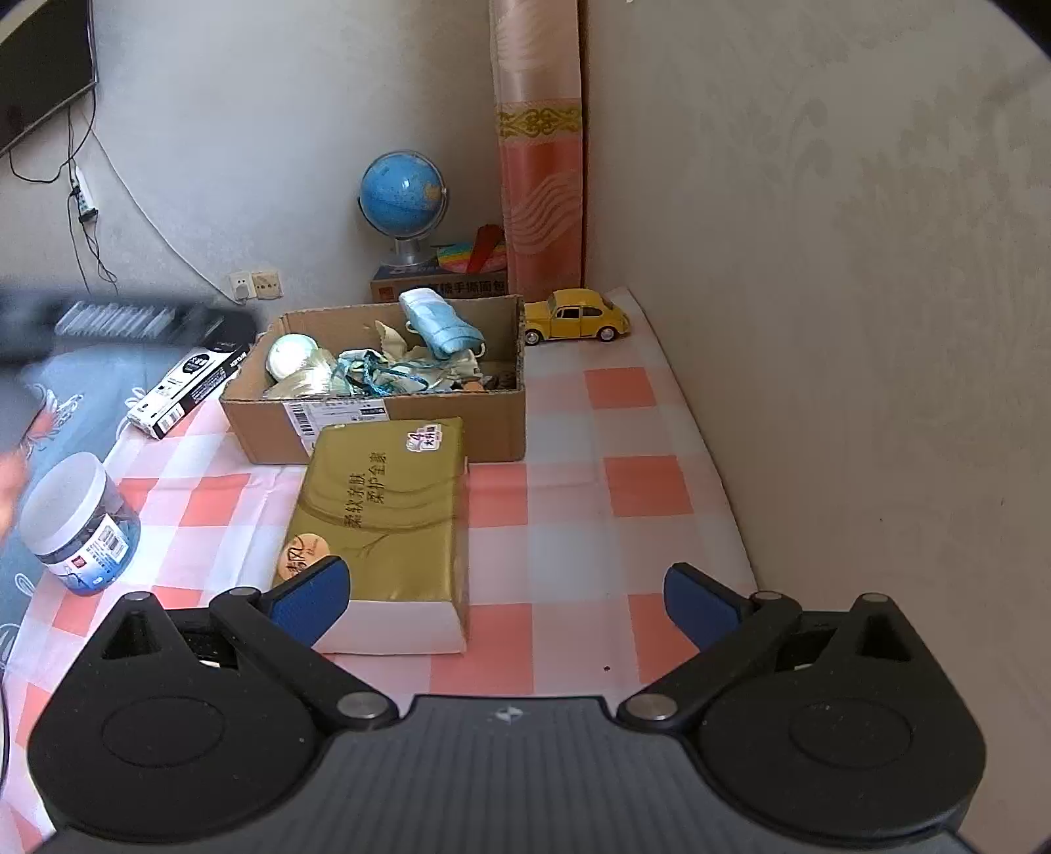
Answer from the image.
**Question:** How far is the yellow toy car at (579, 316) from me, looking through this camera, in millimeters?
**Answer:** 456 mm

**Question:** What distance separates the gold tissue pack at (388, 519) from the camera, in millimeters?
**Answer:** 243 mm

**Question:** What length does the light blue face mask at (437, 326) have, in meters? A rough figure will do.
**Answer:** 0.07 m

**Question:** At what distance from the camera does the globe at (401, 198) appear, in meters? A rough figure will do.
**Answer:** 0.96 m

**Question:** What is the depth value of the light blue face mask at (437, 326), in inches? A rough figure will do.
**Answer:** 13 in

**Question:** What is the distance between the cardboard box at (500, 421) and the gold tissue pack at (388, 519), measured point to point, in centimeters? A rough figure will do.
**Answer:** 11 cm

